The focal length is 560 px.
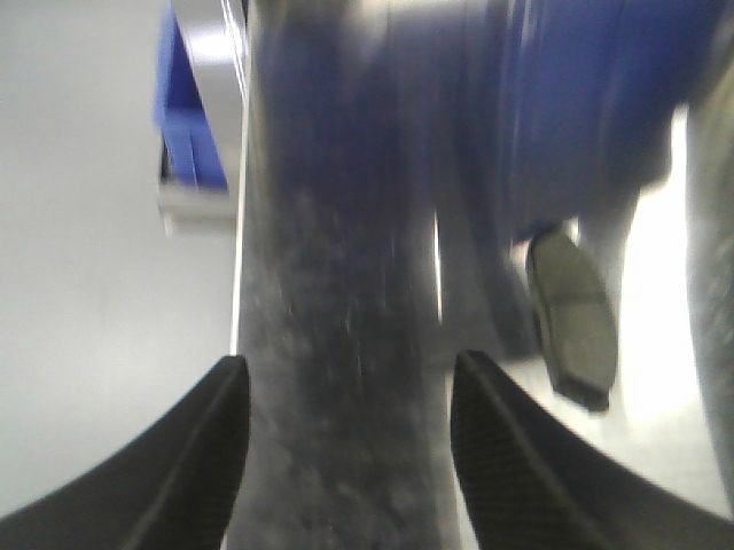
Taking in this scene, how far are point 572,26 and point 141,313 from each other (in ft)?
3.05

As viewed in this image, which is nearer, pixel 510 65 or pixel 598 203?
pixel 598 203

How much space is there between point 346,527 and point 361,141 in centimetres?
24.4

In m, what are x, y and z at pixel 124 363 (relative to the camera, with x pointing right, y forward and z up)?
(-0.432, 1.084, -0.213)

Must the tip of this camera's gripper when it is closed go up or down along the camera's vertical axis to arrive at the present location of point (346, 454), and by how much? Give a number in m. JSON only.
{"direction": "down", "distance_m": 0.074}

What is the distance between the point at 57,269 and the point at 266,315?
988 millimetres

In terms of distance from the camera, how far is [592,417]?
306 millimetres

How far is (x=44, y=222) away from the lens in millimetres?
1221

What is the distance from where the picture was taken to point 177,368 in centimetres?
108.1

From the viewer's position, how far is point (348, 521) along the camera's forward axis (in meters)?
0.28

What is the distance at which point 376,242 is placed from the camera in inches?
14.03

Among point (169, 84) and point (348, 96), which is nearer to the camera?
point (348, 96)

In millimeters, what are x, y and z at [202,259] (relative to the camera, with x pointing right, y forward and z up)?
(-302, 1148, -16)

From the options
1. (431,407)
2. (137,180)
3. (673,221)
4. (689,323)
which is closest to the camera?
(431,407)

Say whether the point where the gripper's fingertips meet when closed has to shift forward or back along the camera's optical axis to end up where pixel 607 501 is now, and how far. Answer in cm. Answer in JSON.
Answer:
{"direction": "back", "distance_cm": 5.1}

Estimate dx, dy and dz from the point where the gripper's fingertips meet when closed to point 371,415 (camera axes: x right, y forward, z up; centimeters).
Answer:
(1.0, 18.2, -5.7)

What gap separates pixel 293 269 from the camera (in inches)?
13.66

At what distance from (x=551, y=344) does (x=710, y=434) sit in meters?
0.09

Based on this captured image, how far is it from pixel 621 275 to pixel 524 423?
294 mm

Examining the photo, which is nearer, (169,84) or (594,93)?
(594,93)

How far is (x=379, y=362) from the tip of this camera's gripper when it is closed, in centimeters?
20.0

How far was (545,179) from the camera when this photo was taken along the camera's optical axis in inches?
15.18

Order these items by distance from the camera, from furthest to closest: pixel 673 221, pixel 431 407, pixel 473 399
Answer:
pixel 673 221 > pixel 431 407 > pixel 473 399

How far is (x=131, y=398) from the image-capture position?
1.06m

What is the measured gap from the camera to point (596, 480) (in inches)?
2.94

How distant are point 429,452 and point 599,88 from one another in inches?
11.96

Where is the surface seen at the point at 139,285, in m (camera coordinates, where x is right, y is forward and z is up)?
(-0.421, 1.129, -0.068)
